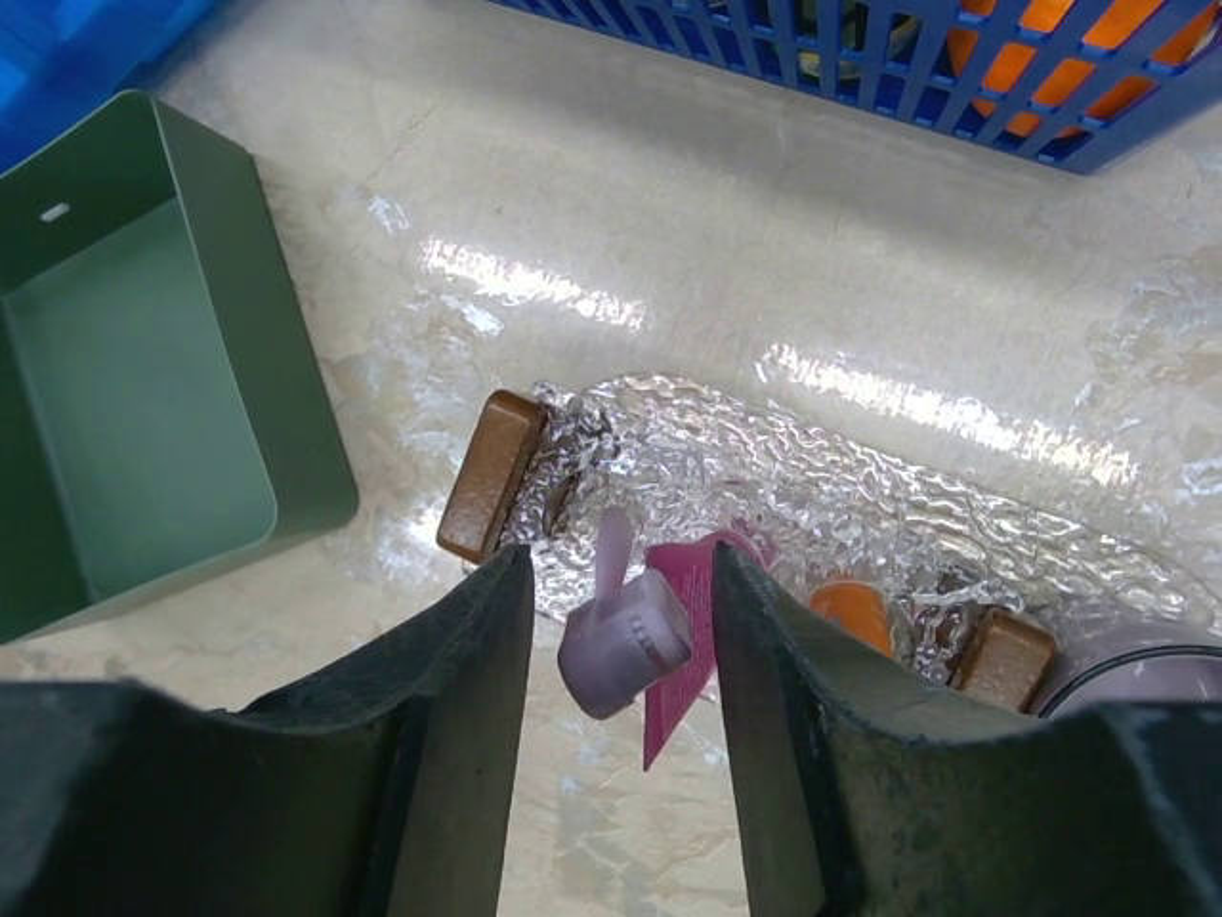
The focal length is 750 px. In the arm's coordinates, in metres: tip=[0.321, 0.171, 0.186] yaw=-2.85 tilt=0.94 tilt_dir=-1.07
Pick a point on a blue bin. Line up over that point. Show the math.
Blue bin: at (905, 67)
Going straight down, the gripper lands at: (730, 527)
Error right in the image ≈ 0.065 m
Error up in the image ≈ 0.151 m
Image right, in the arm's axes = (cos(yaw), sin(yaw)) = (cos(-2.85), sin(-2.85)) = (-0.958, -0.287)
Image up, in the arm's axes = (-sin(yaw), cos(yaw)) = (0.287, -0.958)
Move = error right * image right + error up * image up = 0.065 * (-0.958, -0.287) + 0.151 * (0.287, -0.958) = (-0.019, -0.163) m
Target = tip + move = (0.321, 0.171) + (-0.019, -0.163) = (0.302, 0.008) m
Distance to move = sqrt((-0.019)^2 + (-0.163)^2) = 0.164 m
Lined up already (within 0.02 m)? 0.164 >= 0.02, so no
